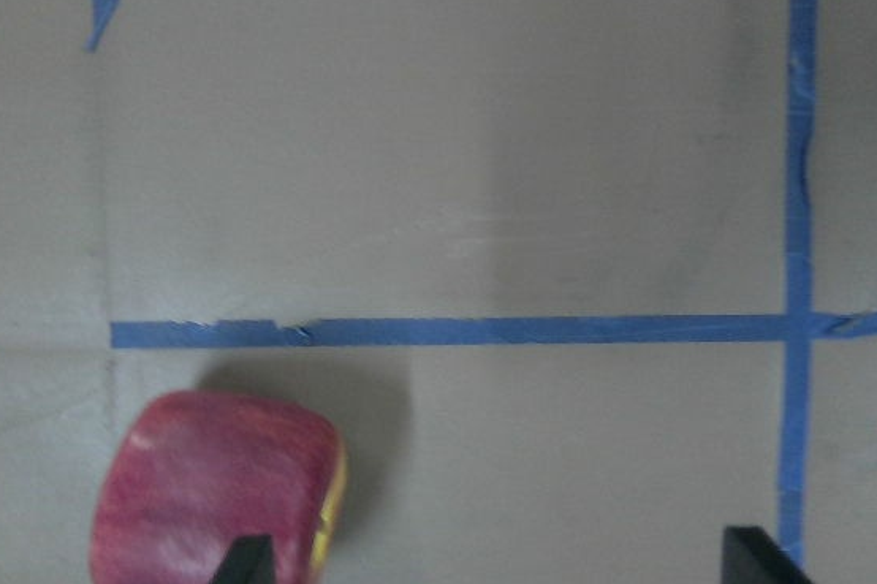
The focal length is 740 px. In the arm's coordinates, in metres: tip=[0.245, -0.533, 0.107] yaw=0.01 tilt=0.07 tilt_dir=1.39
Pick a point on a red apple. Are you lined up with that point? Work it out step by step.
Red apple: pixel (211, 467)
Where the gripper would land: (467, 425)
Offset right in the image ~ -0.080 m
Offset up in the image ~ 0.001 m
Image right, in the arm's axes = (cos(yaw), sin(yaw)) = (cos(0.01), sin(0.01)) = (1.000, 0.010)
Image up, in the arm's axes = (-sin(yaw), cos(yaw)) = (-0.010, 1.000)
Move = offset right * image right + offset up * image up = -0.080 * (1.000, 0.010) + 0.001 * (-0.010, 1.000) = (-0.080, 0.000) m
Goal = tip + move = (0.245, -0.533) + (-0.080, 0.000) = (0.165, -0.533) m
Distance to move = sqrt((-0.080)**2 + 0.000**2) = 0.080 m
Lined up (within 0.02 m)? 0.080 >= 0.02, so no
